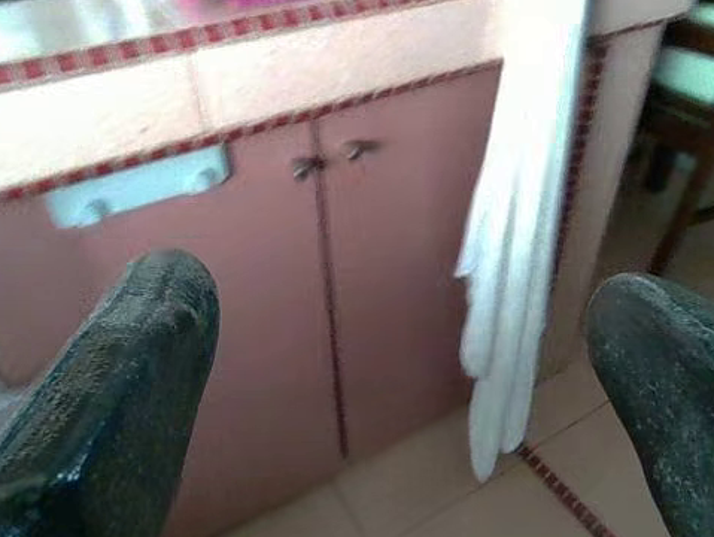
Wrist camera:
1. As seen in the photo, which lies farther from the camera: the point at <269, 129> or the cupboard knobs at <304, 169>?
The more distant is the cupboard knobs at <304, 169>.
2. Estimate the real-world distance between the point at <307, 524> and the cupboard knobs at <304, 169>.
About 590 mm apart.
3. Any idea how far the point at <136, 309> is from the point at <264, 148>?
~497 mm
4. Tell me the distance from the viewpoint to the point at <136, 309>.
78 mm from the camera.
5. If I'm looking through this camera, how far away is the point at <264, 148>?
About 558 mm.
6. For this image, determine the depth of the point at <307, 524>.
Depth: 917 mm.
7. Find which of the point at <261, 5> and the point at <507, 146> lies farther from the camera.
The point at <507, 146> is further.
